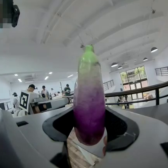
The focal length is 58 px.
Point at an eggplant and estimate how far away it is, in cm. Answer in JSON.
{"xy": [89, 98], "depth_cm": 8.0}
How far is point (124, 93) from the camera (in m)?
1.03
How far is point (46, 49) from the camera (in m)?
2.29
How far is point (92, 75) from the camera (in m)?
0.09
